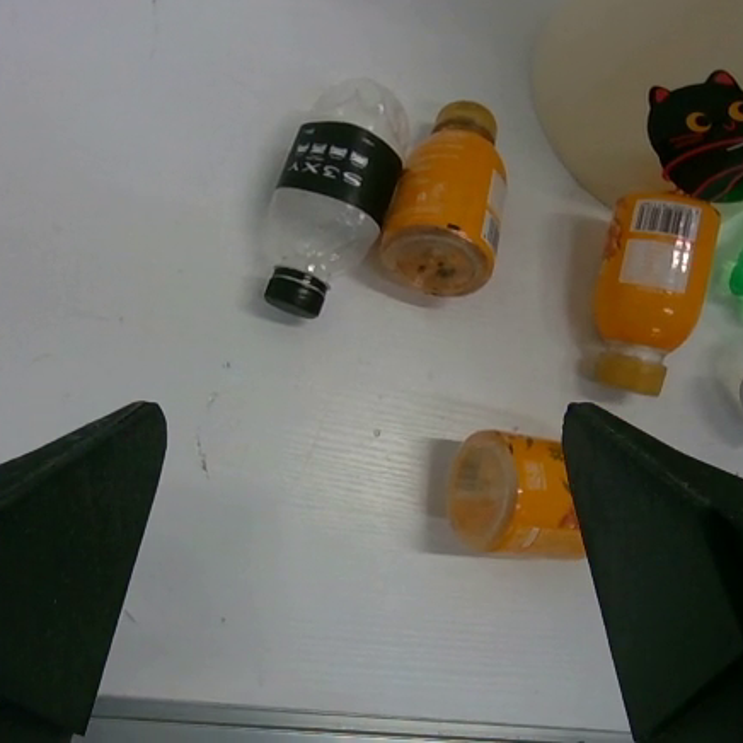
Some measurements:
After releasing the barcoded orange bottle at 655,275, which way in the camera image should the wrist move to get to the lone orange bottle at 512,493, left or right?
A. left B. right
A
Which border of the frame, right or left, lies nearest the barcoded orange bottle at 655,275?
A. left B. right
B
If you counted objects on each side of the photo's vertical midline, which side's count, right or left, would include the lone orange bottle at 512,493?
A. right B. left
A
